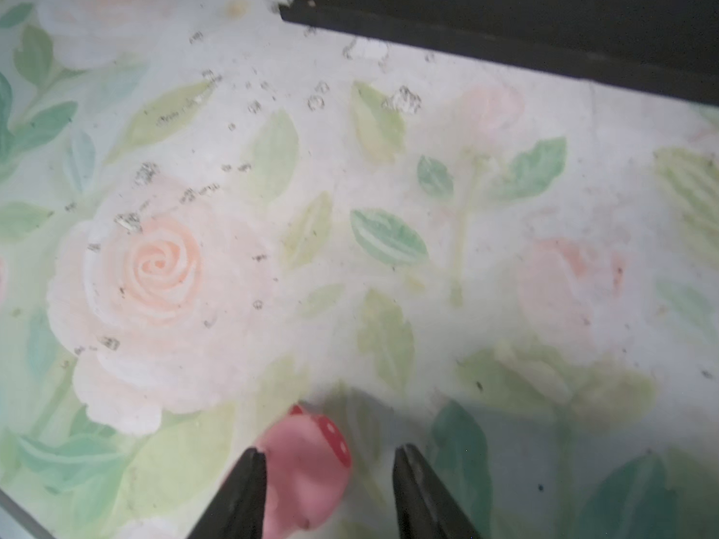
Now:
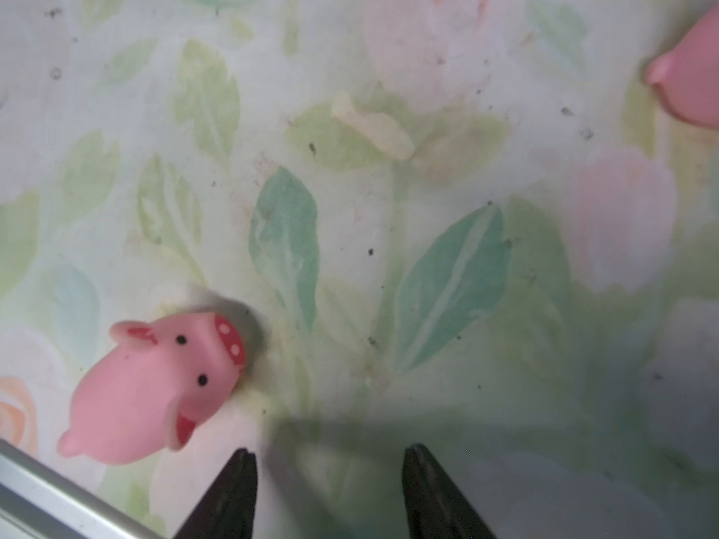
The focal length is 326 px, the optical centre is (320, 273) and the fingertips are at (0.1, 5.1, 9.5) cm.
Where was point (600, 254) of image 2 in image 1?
out of view
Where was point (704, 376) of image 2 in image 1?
out of view
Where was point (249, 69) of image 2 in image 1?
[421, 316]
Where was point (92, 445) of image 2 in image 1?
out of view
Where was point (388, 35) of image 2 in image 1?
[539, 298]
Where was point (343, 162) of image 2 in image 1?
[508, 401]
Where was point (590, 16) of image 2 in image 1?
[712, 296]
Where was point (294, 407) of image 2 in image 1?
out of view
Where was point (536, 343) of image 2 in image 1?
out of view
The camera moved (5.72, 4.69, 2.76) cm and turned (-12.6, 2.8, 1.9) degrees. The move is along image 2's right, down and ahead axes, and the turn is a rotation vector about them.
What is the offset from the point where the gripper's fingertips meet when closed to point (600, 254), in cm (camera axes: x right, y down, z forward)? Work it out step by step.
In image 1: out of view, so can't triangulate
Estimated depth ≈ 9.5 cm
Right of the camera = (x − centre x) × depth ÷ focal length = (600 − 320) × 9.5 ÷ 326 = 8.2 cm
Down from the camera = (y − centre y) × depth ÷ focal length = (254 − 273) × 9.5 ÷ 326 = -0.6 cm
Offset = (right, down, depth) − fingertips = (8.2, -0.6, 9.5) − (0.1, 5.1, 9.5) = (8.1, -5.7, 0.0) cm
If I closed now, would that point be between the fingertips? no
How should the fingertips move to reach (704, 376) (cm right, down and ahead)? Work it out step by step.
In image 1: out of view, so can't triangulate
Estimated depth ≈ 9.2 cm
Right of the camera ≈ 10.9 cm
Down from the camera ≈ 2.7 cm
Offset = (right, down, depth) − fingertips = (10.9, 2.7, 9.2) − (0.1, 5.1, 9.5) = (10.8, -2.4, -0.3) cm
If I closed now, would that point be between the fingertips? no
